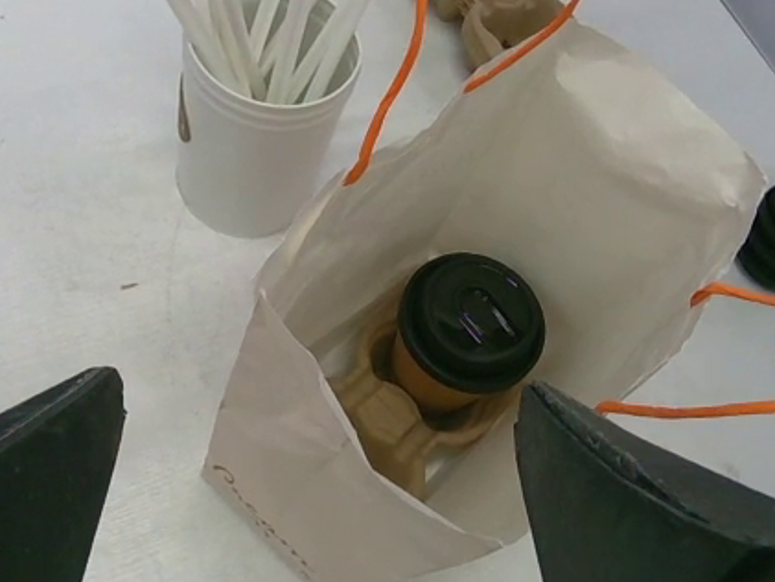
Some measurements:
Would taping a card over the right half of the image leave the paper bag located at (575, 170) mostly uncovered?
no
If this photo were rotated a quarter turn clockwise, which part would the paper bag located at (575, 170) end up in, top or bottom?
bottom
